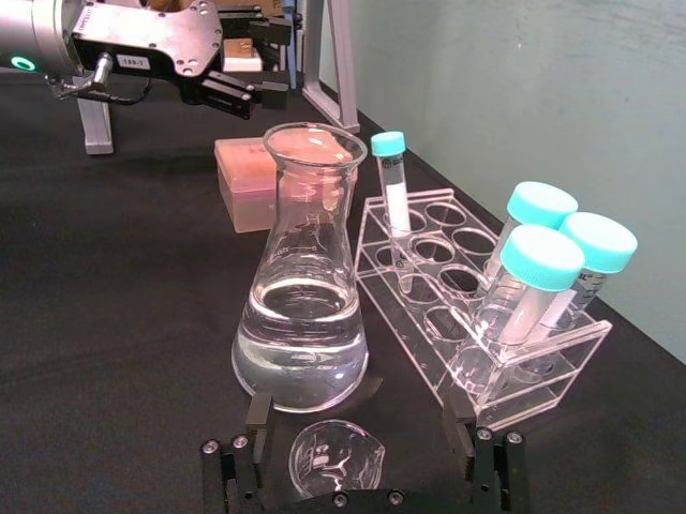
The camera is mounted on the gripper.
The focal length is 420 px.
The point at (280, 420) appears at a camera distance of 240 mm.
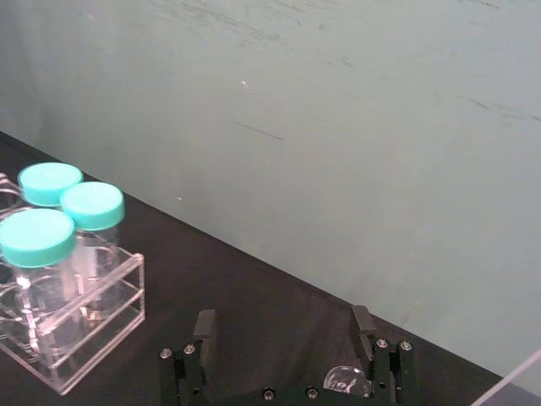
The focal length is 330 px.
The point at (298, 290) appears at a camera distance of 341 mm.
